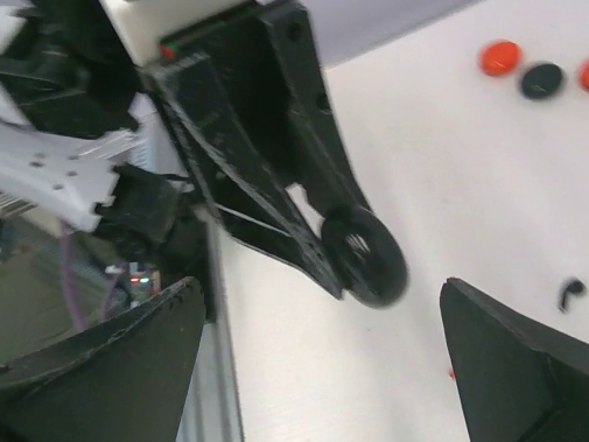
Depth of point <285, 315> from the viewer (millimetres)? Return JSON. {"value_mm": 489}
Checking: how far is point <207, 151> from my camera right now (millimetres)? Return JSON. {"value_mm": 194}
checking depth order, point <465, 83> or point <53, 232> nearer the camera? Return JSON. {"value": "point <465, 83>"}
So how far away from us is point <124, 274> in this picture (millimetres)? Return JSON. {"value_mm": 614}
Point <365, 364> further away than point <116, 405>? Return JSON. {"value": true}
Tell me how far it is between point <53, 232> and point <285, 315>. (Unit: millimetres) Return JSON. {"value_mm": 450}
